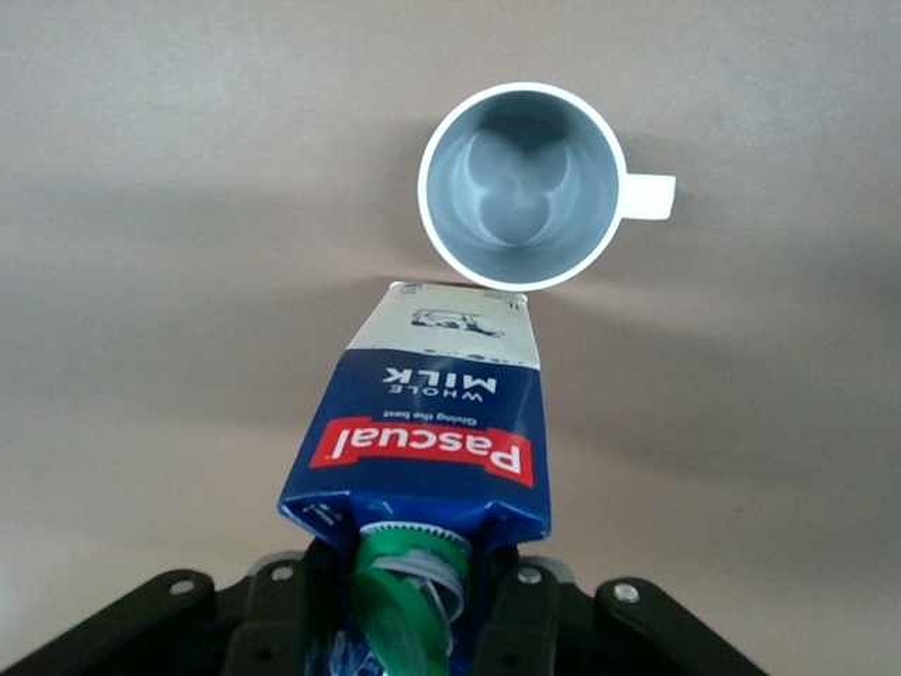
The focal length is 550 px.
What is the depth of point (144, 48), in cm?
30.6
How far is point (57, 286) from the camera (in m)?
0.36
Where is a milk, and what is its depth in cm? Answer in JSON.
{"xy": [423, 423], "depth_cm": 14.2}
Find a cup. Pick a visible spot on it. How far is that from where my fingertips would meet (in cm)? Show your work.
Where the fingertips would meet: pixel (420, 550), depth ≈ 16.4 cm
Cup: pixel (521, 183), depth ≈ 30.6 cm
Ahead = object depth - fingertip depth = 30.6 - 16.4 = 14.2 cm
Right of the fingertips ≈ 4.8 cm
Down from the fingertips ≈ -15.2 cm
Distance = √(ahead² + right² + down²) = √(14.2² + 4.8² + (-15.2)²) = 21.3 cm
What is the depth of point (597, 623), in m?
0.11
